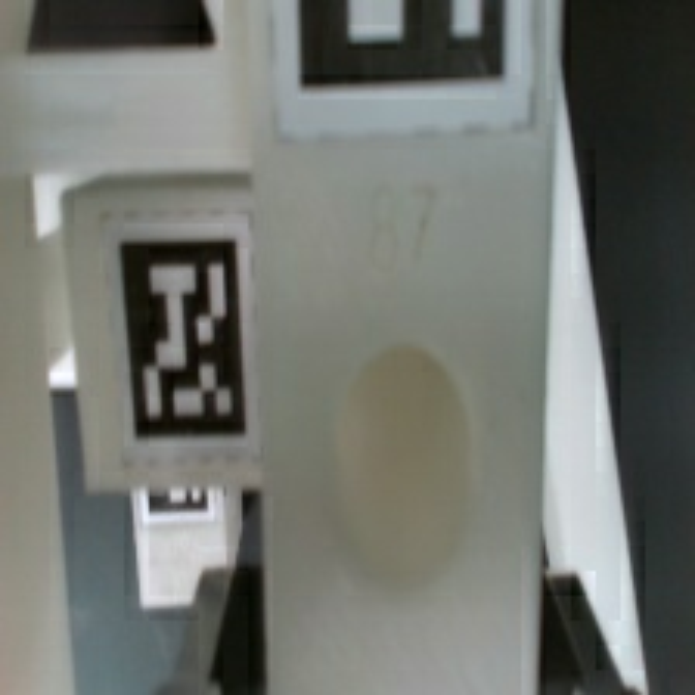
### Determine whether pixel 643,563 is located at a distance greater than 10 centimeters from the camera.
yes

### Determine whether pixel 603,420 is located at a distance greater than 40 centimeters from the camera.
no

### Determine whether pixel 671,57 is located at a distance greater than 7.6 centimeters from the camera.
yes

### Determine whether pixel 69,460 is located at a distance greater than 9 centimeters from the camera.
yes

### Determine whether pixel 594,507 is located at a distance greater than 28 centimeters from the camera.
no

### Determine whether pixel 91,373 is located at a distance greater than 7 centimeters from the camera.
yes

